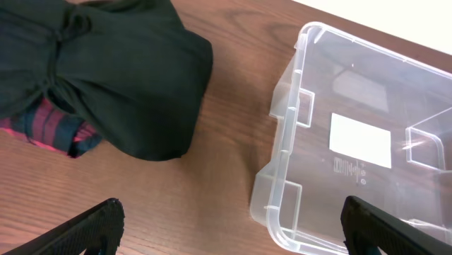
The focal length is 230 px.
On the horizontal axis of the image, the dark garment at 109,56 is positioned relative to the gripper on the left.
The way the dark garment at 109,56 must go, vertically in the frame, to land at the container at 361,109 is down.
If the robot picked up the container at 361,109, it would carry it to the red-and-navy plaid cloth at 55,130 by moving it to the left in the frame.
the on-screen vertical direction for getting the dark garment at 109,56 to the red-and-navy plaid cloth at 55,130 is down
In distance from the camera, the dark garment at 109,56 compared with the container at 361,109 is closer.
the depth move for the red-and-navy plaid cloth at 55,130 to reach the container at 361,109, relative to the camera, is farther
